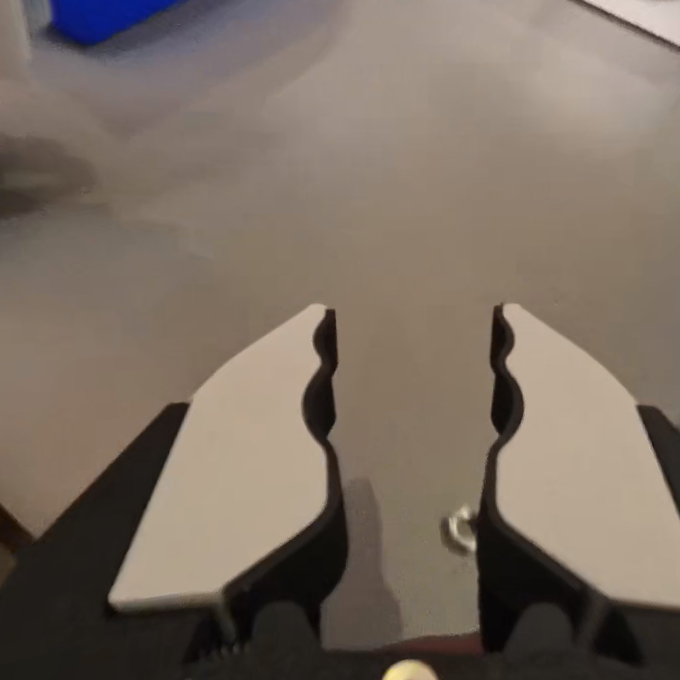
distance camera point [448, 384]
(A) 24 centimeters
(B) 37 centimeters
(A)
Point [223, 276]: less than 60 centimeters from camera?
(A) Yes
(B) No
(A)
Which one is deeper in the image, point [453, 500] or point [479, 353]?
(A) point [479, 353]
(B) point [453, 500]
(A)
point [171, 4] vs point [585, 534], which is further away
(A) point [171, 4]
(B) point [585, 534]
(A)
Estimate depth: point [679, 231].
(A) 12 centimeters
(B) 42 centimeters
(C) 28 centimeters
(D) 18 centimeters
(C)
